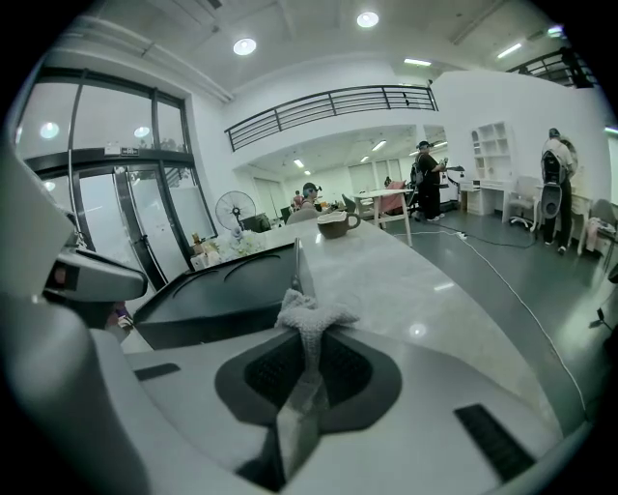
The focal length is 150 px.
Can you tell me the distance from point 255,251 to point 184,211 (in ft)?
10.53

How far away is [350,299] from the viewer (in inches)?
7.37

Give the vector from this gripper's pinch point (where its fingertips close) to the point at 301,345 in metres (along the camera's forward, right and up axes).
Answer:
(-0.018, 0.000, -0.009)

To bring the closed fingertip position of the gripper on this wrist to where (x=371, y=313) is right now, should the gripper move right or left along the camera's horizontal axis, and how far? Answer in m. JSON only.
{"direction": "right", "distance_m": 0.075}

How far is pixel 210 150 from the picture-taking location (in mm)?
2687

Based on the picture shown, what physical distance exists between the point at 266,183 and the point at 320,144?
259.9cm

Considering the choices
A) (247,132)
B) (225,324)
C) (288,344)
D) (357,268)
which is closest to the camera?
(288,344)

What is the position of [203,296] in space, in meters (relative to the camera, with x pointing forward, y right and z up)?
(0.145, -0.128, -0.052)

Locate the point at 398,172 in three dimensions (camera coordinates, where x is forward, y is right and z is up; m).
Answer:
(4.311, 3.007, 2.790)

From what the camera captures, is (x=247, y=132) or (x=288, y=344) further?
(x=247, y=132)

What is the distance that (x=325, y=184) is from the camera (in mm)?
5113

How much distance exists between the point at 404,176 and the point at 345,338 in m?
5.92

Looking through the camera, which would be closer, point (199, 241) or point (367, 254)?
point (367, 254)

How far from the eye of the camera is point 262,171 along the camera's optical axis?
14.825ft

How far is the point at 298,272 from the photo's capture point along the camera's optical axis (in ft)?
0.44

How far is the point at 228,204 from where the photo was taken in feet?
8.52

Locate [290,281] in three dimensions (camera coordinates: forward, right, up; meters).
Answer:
(0.136, -0.021, -0.028)

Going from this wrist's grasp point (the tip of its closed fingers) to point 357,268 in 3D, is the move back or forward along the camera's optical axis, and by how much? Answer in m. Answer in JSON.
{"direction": "forward", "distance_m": 0.147}

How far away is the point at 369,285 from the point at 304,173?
5721 millimetres

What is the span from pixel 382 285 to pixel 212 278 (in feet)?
0.81

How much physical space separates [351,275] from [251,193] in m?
4.85

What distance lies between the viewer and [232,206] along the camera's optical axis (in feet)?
8.66

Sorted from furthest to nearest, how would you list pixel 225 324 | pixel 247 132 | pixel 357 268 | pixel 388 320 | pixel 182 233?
pixel 247 132
pixel 182 233
pixel 357 268
pixel 388 320
pixel 225 324

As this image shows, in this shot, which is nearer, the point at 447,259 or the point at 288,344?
the point at 288,344

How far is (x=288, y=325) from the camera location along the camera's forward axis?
9.5 cm

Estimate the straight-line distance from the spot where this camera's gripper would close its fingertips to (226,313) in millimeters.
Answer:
64

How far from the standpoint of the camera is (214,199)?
9.323 ft
